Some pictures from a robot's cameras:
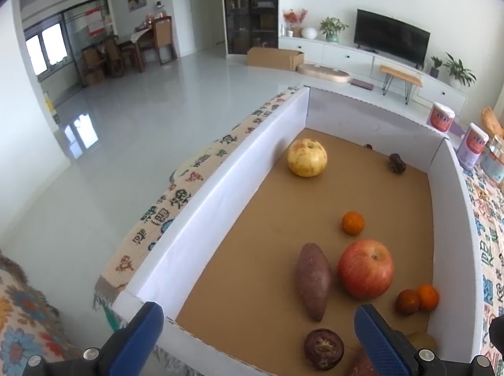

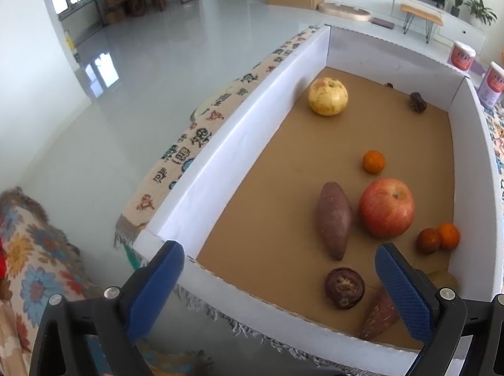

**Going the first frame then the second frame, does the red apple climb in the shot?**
Yes.

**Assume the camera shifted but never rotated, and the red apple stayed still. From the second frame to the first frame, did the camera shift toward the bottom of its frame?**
No.

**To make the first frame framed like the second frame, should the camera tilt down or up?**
Down.

